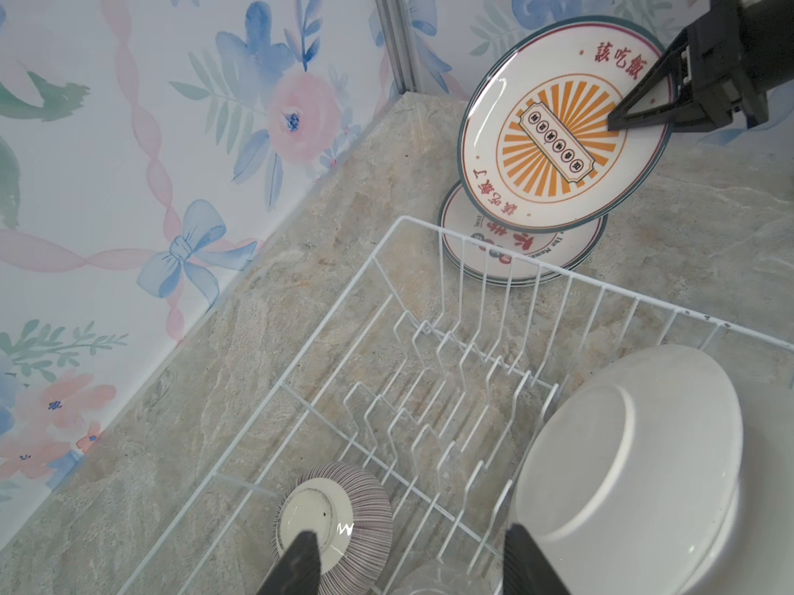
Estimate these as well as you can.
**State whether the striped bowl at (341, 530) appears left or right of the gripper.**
The answer is left.

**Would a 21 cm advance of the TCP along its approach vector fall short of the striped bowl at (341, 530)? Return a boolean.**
False

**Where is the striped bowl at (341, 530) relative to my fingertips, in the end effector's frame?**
It's 4.8 cm to the left, 17.5 cm down and 14.0 cm forward in the gripper's frame.

